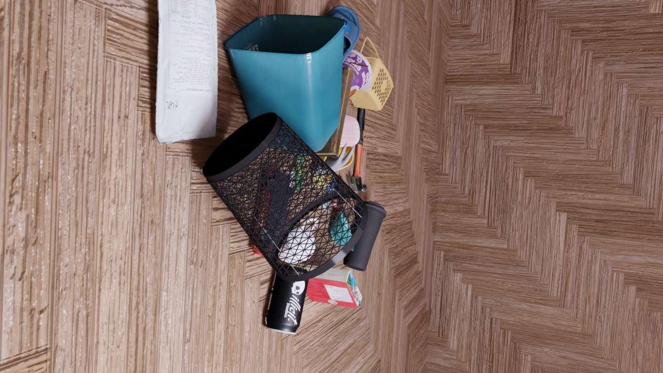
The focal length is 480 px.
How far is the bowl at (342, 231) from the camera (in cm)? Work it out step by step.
Opposite edges: (340, 211), (343, 246)
Real span across the line of sight ~ 10.4 cm
Span in pixels = sqrt((343 - 340)**2 + (246 - 211)**2) = 35 px
Depth = focal length * real span / span in pixels = 480 * 10.4 / 35 = 142.6 cm
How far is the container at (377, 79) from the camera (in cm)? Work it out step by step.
Opposite edges: (371, 40), (356, 107)
Real span across the line of sight ~ 20.8 cm
Span in pixels = sqrt((371 - 356)**2 + (107 - 40)**2) = 69 px
Depth = focal length * real span / span in pixels = 480 * 20.8 / 69 = 144.7 cm
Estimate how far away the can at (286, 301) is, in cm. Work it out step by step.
Opposite edges: (290, 281), (280, 331)
Real span across the line of sight ~ 11.9 cm
Span in pixels = sqrt((290 - 280)**2 + (331 - 281)**2) = 51 px
Depth = focal length * real span / span in pixels = 480 * 11.9 / 51 = 112.0 cm
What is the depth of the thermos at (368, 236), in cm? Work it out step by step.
Opposite edges: (377, 202), (353, 269)
Real span across the line of sight ~ 23.2 cm
Span in pixels = sqrt((377 - 353)**2 + (269 - 202)**2) = 71 px
Depth = focal length * real span / span in pixels = 480 * 23.2 / 71 = 156.8 cm
